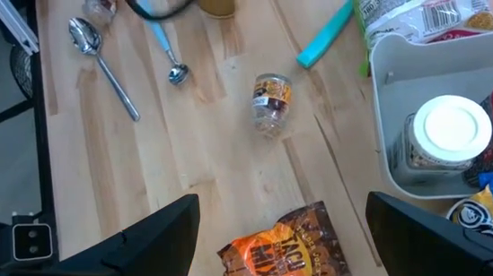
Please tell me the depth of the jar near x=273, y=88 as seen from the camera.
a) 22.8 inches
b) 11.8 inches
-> b
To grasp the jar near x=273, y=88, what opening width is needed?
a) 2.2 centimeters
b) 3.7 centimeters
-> b
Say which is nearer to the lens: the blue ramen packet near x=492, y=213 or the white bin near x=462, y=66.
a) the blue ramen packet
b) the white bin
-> a
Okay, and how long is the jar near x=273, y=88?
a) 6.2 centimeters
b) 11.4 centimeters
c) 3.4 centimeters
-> a
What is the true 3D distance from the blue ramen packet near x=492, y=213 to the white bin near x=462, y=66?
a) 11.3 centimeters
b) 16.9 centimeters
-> b
